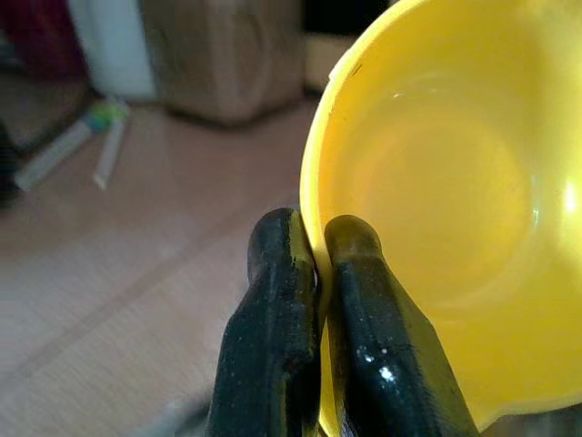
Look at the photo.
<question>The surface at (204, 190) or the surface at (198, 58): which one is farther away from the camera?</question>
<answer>The surface at (198, 58)</answer>
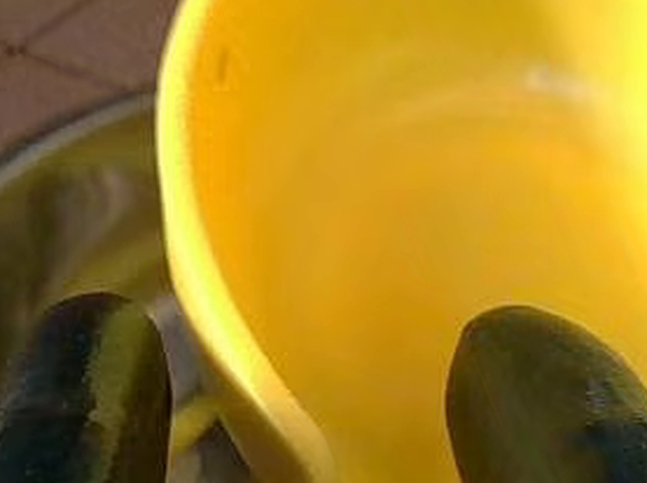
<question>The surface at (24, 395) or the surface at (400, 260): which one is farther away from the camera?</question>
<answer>The surface at (400, 260)</answer>
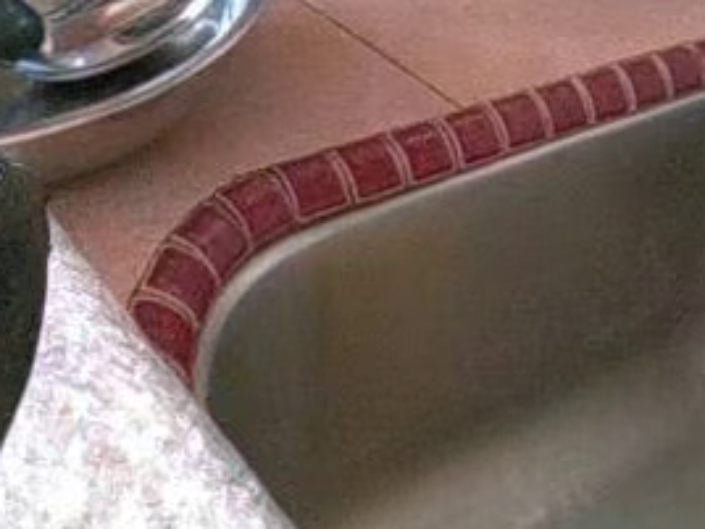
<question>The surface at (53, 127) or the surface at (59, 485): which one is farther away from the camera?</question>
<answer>The surface at (53, 127)</answer>
